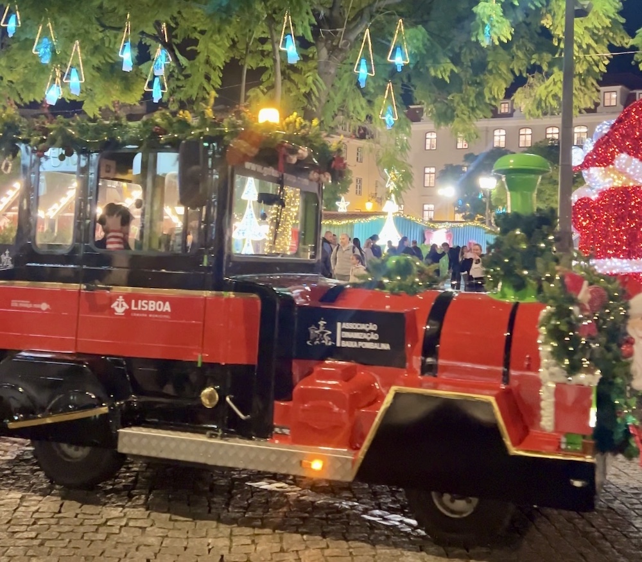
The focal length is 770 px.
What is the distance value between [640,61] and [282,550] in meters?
10.4

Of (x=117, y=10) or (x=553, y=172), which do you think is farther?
(x=553, y=172)

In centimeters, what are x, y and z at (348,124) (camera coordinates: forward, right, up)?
(1511, 55, 309)

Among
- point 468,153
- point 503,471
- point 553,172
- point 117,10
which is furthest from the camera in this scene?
point 468,153

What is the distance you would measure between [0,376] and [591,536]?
417 cm

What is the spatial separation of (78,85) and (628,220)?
844cm

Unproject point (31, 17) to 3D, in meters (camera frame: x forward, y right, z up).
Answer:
(10.57, -3.99, 3.65)

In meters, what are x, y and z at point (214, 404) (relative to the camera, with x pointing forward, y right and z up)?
(5.00, -0.70, -0.81)

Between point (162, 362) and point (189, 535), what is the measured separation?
1133mm

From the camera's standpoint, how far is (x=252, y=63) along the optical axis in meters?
12.6

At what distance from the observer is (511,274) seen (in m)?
4.79

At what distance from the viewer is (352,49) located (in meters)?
13.0

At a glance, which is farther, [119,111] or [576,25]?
[576,25]

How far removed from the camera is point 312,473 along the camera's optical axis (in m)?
4.57

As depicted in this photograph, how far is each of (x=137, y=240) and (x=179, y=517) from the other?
6.24ft

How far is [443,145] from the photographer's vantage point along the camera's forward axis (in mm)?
54531

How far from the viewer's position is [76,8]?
426 inches

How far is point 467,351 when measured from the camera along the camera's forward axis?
459cm

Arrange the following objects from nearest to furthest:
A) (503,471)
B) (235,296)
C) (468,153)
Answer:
1. (503,471)
2. (235,296)
3. (468,153)

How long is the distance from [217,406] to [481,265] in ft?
6.41

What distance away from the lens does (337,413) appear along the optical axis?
4.62 metres

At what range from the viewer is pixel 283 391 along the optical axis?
16.4 feet

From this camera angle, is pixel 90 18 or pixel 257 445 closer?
pixel 257 445
